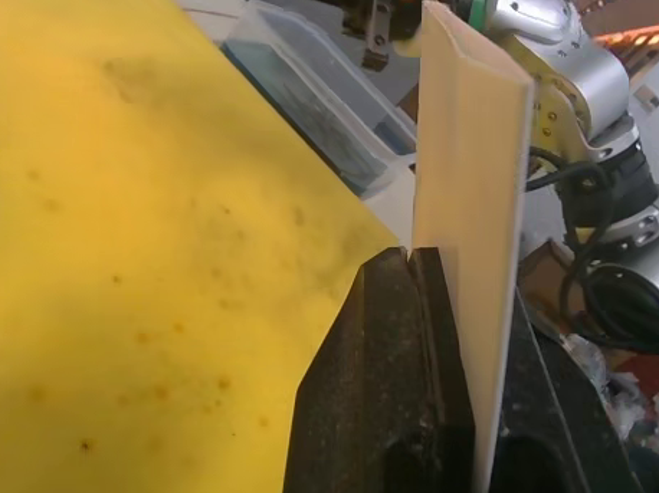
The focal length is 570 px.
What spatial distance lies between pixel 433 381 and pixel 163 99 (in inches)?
13.33

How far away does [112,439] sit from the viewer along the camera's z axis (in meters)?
0.19

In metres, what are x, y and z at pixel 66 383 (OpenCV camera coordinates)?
(-0.086, 0.045, 0.196)

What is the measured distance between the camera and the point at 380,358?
0.06 meters

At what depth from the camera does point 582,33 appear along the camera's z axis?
0.32m

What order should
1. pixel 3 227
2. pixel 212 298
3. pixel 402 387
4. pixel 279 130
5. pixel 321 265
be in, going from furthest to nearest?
pixel 279 130
pixel 321 265
pixel 212 298
pixel 3 227
pixel 402 387

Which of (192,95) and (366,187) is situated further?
(366,187)

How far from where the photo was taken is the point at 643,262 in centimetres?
34.9

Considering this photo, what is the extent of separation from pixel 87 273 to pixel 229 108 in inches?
8.57

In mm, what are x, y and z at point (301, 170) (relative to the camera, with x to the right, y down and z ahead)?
(-21, -57, 429)

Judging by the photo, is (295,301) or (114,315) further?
(295,301)

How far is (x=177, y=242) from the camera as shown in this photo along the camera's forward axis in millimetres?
281

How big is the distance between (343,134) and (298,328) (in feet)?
0.72

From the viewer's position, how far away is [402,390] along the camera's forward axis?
2.40 inches

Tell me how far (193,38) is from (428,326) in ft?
1.48

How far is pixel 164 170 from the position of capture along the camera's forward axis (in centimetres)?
31.3

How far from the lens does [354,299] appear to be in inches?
2.99
